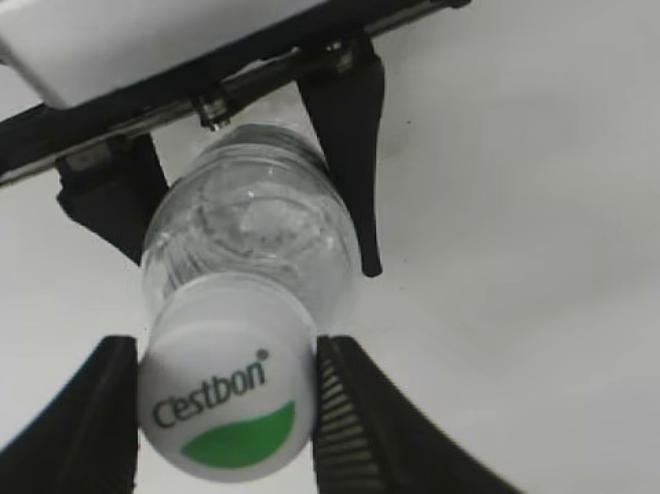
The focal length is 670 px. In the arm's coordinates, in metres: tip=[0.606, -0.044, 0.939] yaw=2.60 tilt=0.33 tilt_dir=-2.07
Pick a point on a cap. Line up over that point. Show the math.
Cap: at (228, 401)
Going straight down, the gripper lands at: (228, 389)
Offset right in the image: about 0.000 m
Offset up in the image: about 0.004 m
Image right, in the arm's axes = (cos(yaw), sin(yaw)) = (cos(2.60), sin(2.60)) = (-0.857, 0.516)
Image up, in the arm's axes = (-sin(yaw), cos(yaw)) = (-0.516, -0.857)
Move = offset right * image right + offset up * image up = 0.000 * (-0.857, 0.516) + 0.004 * (-0.516, -0.857) = (-0.002, -0.003) m
Target = tip + move = (0.606, -0.044) + (-0.002, -0.003) = (0.604, -0.047) m
Distance to move = sqrt((-0.002)^2 + (-0.003)^2) = 0.004 m
Lined up before moving (within 0.02 m)? 0.004 < 0.02, so yes
